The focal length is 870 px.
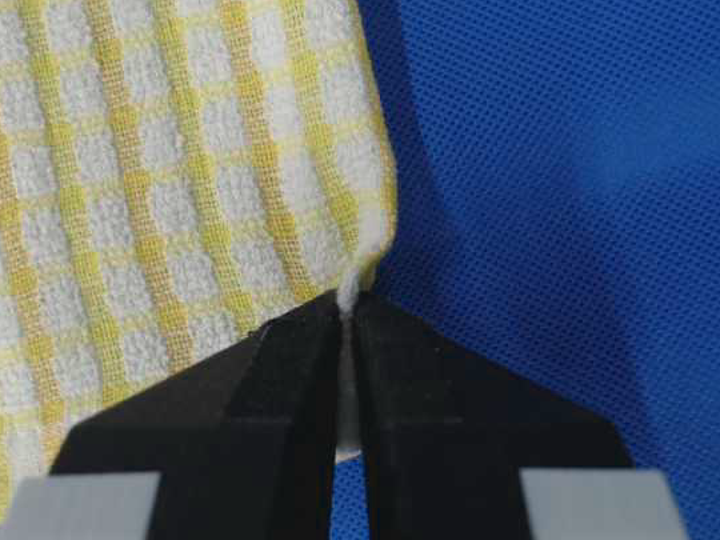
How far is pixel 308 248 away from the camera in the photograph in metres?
0.170

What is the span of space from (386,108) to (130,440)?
9.6cm

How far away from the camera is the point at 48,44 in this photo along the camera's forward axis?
0.576 ft

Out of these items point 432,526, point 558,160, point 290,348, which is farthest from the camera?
point 558,160

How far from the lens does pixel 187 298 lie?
0.561 ft

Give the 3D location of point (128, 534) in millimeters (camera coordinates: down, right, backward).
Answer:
(22, -19, -71)

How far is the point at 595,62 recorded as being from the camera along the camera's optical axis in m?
0.156

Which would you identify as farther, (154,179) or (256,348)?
(154,179)

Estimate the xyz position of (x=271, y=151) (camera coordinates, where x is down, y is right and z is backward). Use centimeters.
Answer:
(-2.4, -1.8, -17.2)

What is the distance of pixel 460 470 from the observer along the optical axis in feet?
0.265

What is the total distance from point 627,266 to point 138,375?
0.096 meters

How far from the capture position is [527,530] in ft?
0.241

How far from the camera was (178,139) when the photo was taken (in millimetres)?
173

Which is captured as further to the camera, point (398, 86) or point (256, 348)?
point (398, 86)

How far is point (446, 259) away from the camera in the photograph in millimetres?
161

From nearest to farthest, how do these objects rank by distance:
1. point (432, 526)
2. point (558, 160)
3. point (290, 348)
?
point (432, 526) → point (290, 348) → point (558, 160)

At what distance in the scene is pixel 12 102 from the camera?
0.574 ft

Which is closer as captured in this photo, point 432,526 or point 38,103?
point 432,526

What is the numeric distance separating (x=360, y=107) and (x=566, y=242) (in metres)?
0.047

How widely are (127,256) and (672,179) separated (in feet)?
0.342

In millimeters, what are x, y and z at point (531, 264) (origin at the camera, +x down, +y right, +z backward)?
(-1, 31, -159)

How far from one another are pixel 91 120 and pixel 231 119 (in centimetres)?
2.8
